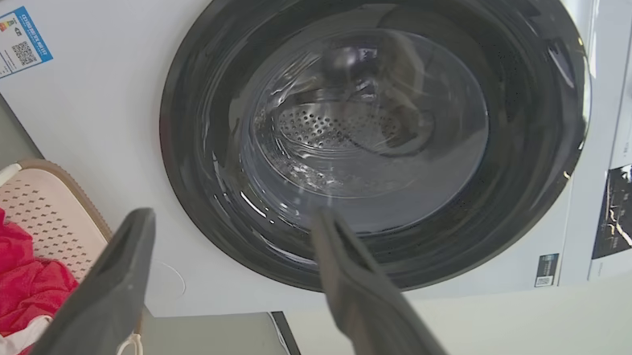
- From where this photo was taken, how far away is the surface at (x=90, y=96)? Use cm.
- 51.0 cm
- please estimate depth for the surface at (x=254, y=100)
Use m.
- 0.516 m
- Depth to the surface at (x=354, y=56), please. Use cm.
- 49.3 cm
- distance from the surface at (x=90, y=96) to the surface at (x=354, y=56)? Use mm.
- 360 mm
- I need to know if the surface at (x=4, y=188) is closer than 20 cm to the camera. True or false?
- False
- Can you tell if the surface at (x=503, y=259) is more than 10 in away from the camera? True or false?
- True
